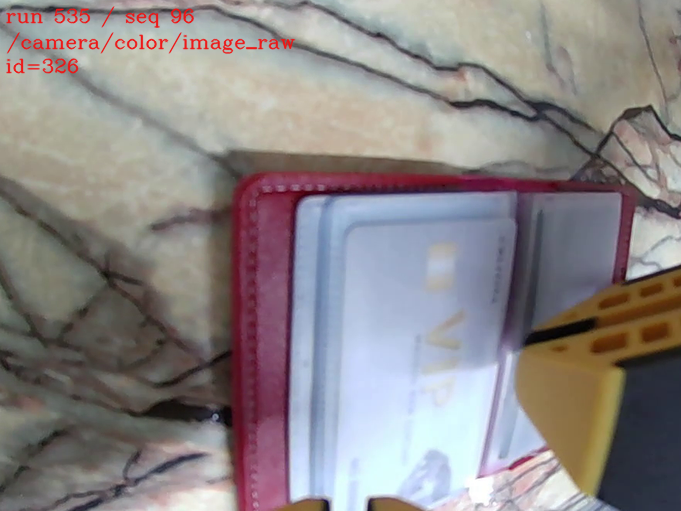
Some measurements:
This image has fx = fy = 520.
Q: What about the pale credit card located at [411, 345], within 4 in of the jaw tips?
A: yep
